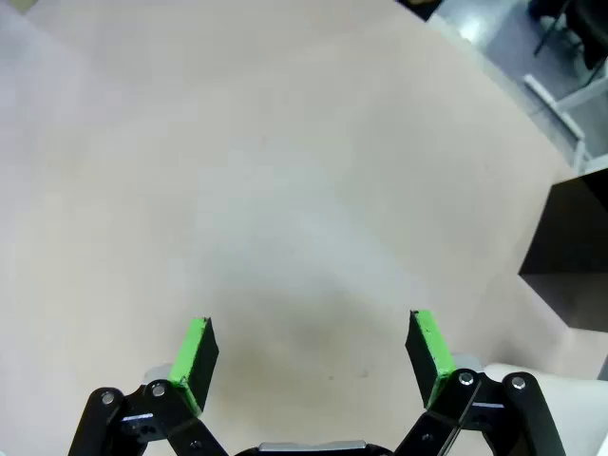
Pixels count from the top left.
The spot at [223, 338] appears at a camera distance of 23.8cm.
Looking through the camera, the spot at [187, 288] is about 23.7cm away.
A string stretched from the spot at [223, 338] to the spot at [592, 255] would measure 28.8cm.
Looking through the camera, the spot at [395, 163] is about 26.9cm away.
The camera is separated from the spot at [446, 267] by 26.8cm.
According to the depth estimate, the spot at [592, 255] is 19.9cm from the camera.
